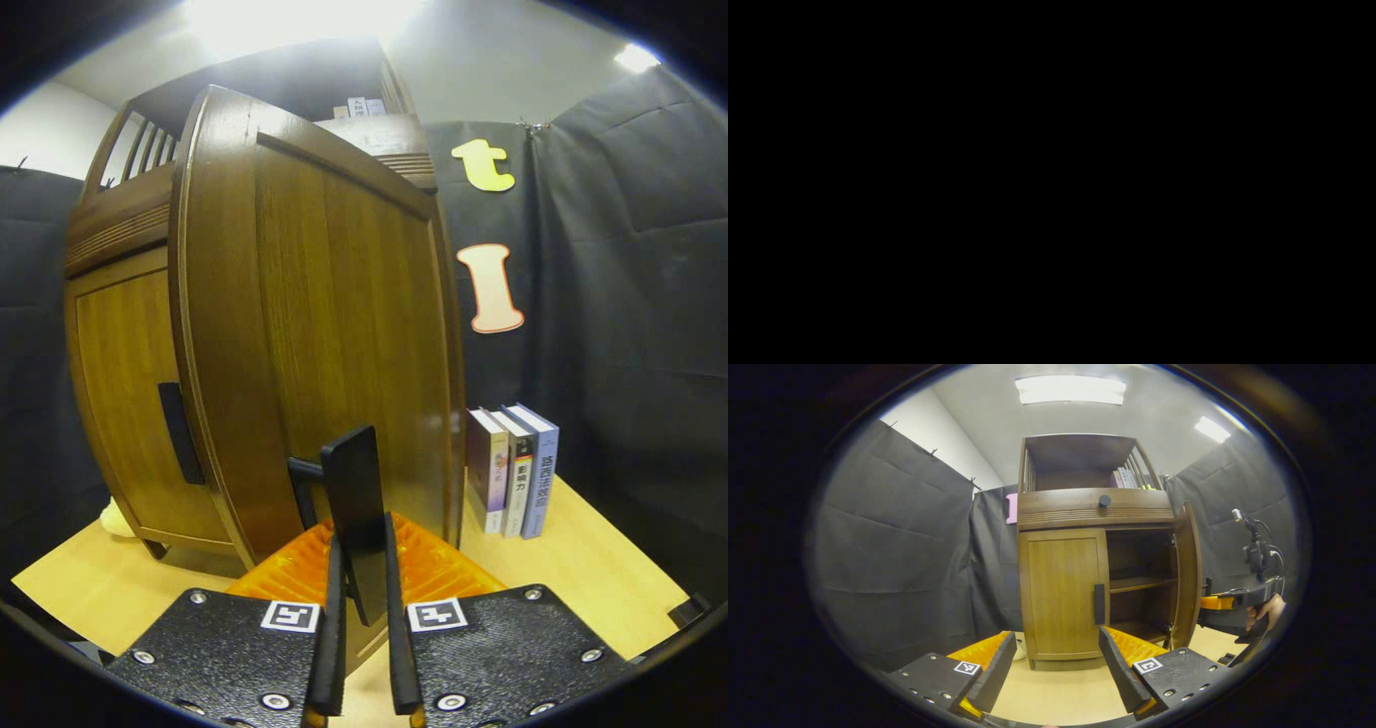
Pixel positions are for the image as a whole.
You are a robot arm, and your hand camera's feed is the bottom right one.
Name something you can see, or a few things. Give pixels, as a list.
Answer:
- round knob (1105,500)
- shelf (1141,584)
- cabinet (1083,565)
- pale floor (1057,693)

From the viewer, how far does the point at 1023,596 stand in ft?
0.953

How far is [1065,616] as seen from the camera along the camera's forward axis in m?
0.288

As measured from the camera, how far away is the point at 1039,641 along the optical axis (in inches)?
11.03
